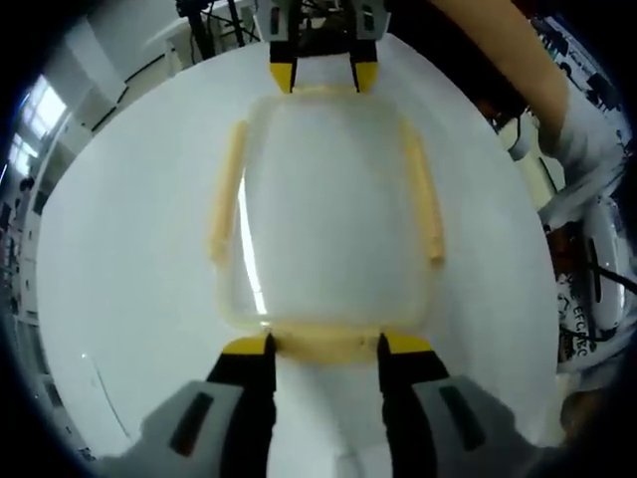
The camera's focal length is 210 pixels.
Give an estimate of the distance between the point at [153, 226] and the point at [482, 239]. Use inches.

approx. 11.0 inches

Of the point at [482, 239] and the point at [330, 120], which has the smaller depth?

the point at [482, 239]

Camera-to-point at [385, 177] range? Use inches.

approx. 5.8 inches

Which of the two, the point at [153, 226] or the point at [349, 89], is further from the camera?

the point at [349, 89]

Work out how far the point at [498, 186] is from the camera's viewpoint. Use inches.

approx. 5.8 inches

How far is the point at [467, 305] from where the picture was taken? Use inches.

approx. 4.8 inches

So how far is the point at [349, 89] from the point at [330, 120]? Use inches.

approx. 2.3 inches

